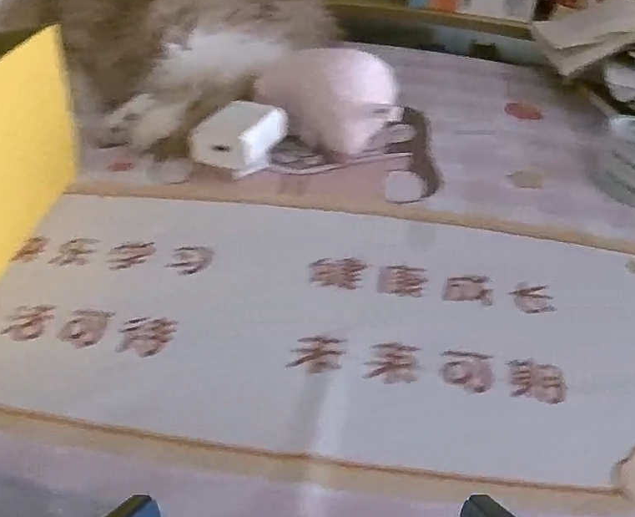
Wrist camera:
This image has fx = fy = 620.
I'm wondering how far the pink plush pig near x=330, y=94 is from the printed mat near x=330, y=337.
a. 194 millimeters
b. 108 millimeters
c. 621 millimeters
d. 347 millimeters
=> a
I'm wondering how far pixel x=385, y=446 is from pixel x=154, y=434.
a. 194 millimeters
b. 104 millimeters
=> b
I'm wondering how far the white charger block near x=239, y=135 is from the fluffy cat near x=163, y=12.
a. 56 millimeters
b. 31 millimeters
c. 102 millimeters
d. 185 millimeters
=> d
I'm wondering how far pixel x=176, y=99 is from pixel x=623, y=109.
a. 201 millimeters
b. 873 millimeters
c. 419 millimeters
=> c
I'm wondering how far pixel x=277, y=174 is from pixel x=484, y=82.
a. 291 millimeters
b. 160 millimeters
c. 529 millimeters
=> a
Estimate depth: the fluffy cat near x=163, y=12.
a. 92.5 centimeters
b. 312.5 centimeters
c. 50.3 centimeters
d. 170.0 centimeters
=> c
